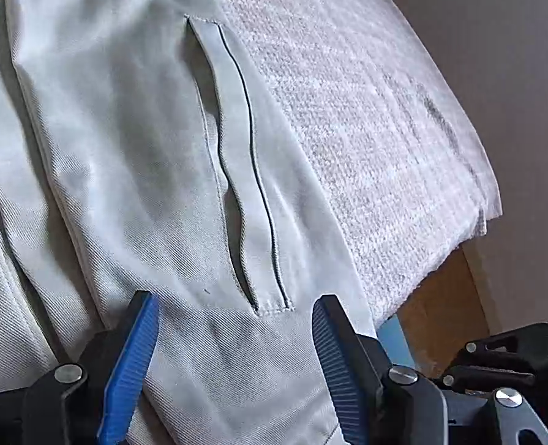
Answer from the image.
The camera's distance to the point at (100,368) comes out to 7.8 cm.
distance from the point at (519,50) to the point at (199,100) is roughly 112.7 cm
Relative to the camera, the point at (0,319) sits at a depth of 9.3 cm.
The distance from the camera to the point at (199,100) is 19.1 cm.
